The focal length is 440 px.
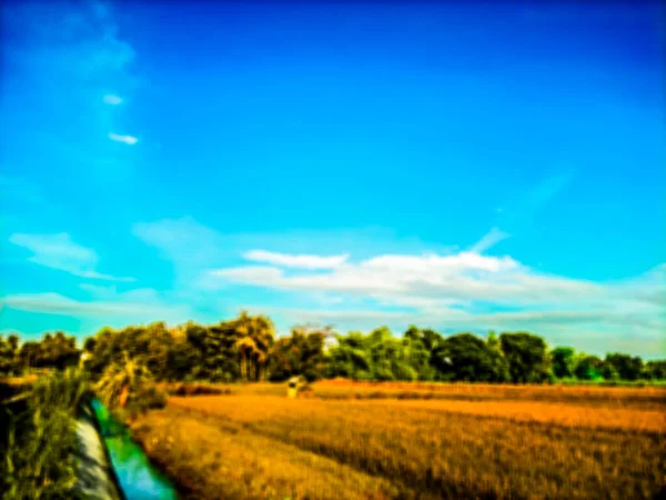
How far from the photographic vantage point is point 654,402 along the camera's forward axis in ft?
87.6

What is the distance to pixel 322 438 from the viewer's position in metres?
14.7

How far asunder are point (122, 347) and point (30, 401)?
58.3 metres

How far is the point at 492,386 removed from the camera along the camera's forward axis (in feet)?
153

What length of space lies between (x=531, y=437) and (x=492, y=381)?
5147cm

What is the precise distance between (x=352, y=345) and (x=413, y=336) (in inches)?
392

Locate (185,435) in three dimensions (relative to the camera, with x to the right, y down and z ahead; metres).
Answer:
(-5.54, 6.96, 16.42)

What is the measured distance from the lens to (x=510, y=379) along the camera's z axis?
2416 inches

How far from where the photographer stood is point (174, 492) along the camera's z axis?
11430mm

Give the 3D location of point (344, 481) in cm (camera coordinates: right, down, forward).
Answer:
(26, 517, 973)

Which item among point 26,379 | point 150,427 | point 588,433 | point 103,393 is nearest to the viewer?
point 26,379

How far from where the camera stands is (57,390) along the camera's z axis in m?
11.4

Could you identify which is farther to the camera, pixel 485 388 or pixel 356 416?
pixel 485 388

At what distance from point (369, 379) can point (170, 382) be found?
1036 inches

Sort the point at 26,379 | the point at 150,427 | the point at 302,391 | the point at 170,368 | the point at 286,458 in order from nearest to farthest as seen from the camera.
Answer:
the point at 26,379 < the point at 286,458 < the point at 150,427 < the point at 302,391 < the point at 170,368

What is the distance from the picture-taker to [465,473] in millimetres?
9812

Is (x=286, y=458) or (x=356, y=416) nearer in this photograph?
(x=286, y=458)

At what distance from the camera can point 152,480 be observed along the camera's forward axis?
12.8m

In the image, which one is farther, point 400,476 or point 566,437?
point 566,437

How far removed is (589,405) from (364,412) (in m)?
14.1

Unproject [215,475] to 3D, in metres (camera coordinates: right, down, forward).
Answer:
(-3.04, 5.84, 11.31)

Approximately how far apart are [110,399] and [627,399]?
112 ft

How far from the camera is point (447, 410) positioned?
22062mm
